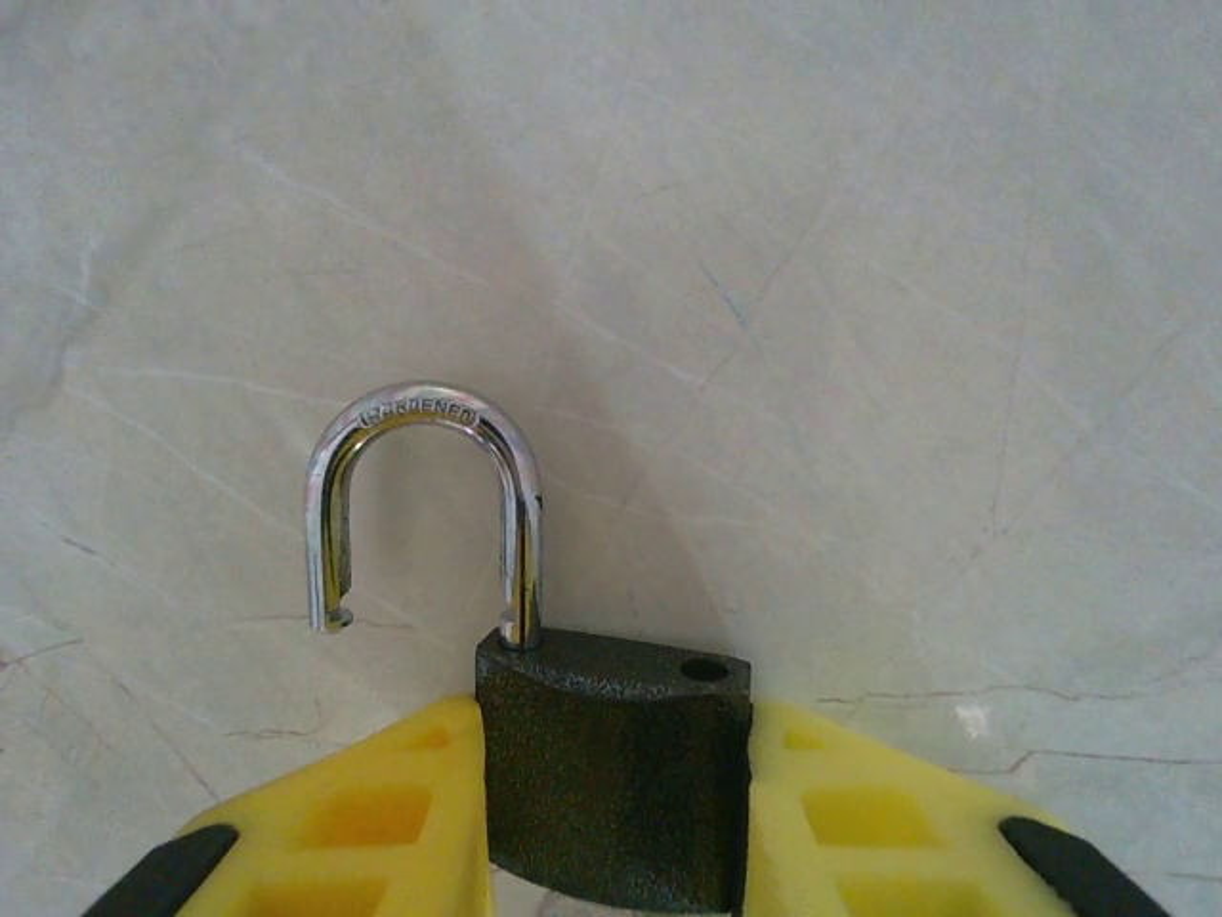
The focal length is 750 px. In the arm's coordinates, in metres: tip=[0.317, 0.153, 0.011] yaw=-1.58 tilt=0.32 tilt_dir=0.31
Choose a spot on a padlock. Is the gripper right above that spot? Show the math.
Padlock: at (617, 772)
Spot straight below the gripper: (614, 744)
Error right in the picture ≈ 0.002 m
Error up in the picture ≈ 0.003 m
Picture right, in the arm's axes = (cos(yaw), sin(yaw)) = (cos(-1.58), sin(-1.58)) = (-0.009, -1.000)
Picture up, in the arm's axes = (-sin(yaw), cos(yaw)) = (1.000, -0.009)
Move = error right · picture right + error up · picture up = 0.002 · (-0.009, -1.000) + 0.003 · (1.000, -0.009) = (0.003, -0.002) m
New position = tip + move = (0.317, 0.153) + (0.003, -0.002) = (0.320, 0.151) m
Length of the move = √(0.003² + (-0.002)²) = 0.004 m
Lined up (within 0.02 m)? 0.004 < 0.02, so yes
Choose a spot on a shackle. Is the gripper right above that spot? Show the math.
Shackle: at (409, 402)
Spot straight below the gripper: (614, 744)
Error right in the picture ≈ -0.021 m
Error up in the picture ≈ 0.043 m
Picture right, in the arm's axes = (cos(yaw), sin(yaw)) = (cos(-1.58), sin(-1.58)) = (-0.009, -1.000)
Picture up, in the arm's axes = (-sin(yaw), cos(yaw)) = (1.000, -0.009)
Move = error right · picture right + error up · picture up = -0.021 · (-0.009, -1.000) + 0.043 · (1.000, -0.009) = (0.043, 0.021) m
New position = tip + move = (0.317, 0.153) + (0.043, 0.021) = (0.360, 0.174) m
Length of the move = √(0.043² + 0.021²) = 0.048 m
Lined up (within 0.02 m)? 0.048 ≥ 0.02, so no
